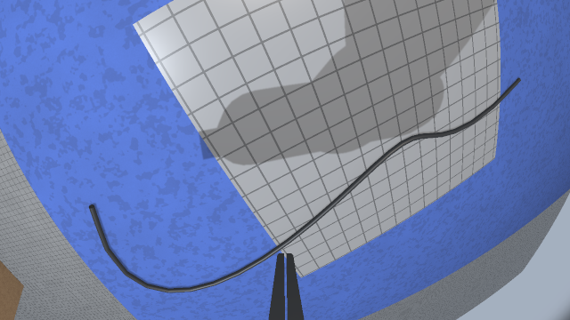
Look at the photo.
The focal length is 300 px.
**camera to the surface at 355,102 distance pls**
19.1 centimetres

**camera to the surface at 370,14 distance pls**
16.1 centimetres

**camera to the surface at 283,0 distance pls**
14.4 centimetres

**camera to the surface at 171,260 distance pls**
21.8 centimetres

